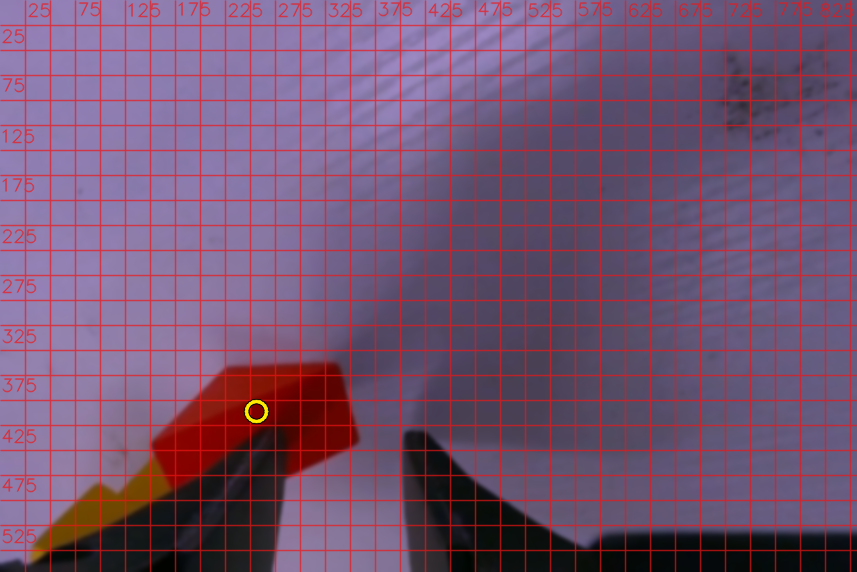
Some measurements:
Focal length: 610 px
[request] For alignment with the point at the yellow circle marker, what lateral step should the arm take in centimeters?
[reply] Left by 2.0 centimetres
